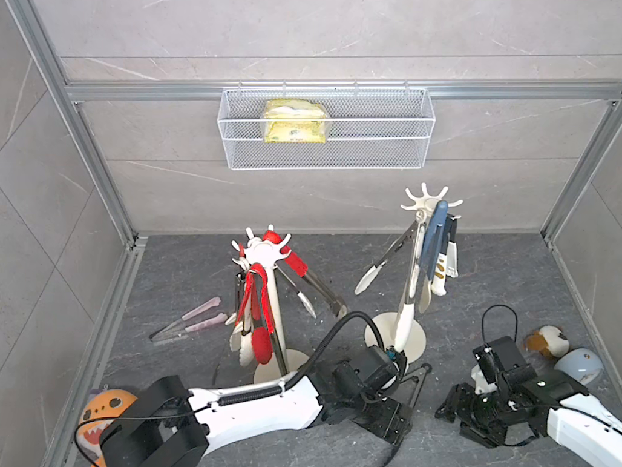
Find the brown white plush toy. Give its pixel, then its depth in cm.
(550, 339), 99.0 cm
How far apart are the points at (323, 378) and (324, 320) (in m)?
0.436
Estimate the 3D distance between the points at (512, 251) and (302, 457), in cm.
77.7
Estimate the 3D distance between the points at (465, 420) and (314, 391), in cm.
30.0
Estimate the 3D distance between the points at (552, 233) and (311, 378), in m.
0.963
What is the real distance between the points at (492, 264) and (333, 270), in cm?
42.2
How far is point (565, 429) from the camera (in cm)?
55.1
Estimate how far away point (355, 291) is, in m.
0.863
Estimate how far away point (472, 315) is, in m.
1.067
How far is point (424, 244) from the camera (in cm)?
72.0
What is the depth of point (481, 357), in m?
0.697
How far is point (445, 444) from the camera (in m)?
0.869
